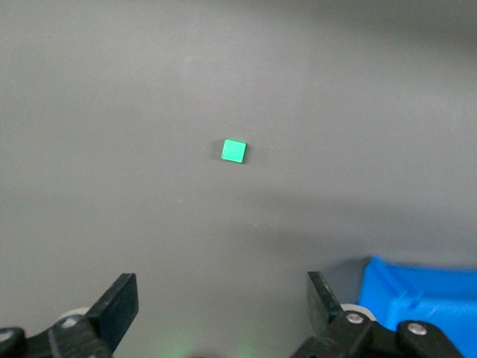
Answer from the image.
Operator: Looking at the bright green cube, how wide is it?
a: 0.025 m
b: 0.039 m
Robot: b
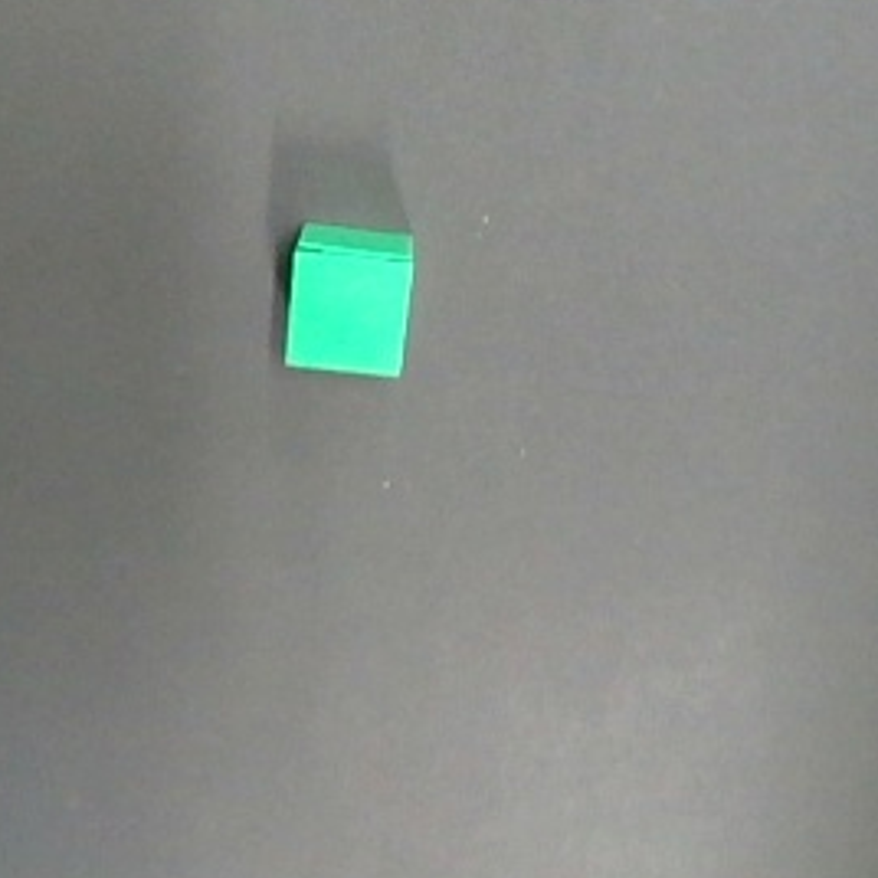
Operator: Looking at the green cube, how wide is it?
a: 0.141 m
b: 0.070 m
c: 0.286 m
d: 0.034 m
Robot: d
